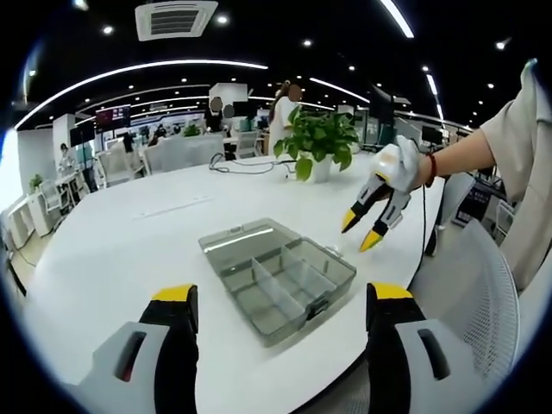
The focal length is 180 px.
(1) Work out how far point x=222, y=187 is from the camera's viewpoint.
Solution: 68.3cm
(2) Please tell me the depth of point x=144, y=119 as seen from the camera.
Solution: 425.9cm
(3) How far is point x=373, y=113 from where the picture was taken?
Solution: 162.7cm
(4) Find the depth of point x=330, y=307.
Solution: 22.7cm
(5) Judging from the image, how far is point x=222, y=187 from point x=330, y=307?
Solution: 58.7cm
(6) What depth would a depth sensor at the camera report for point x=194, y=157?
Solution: 109.9cm
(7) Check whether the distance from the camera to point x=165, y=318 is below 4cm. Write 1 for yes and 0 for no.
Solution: 0
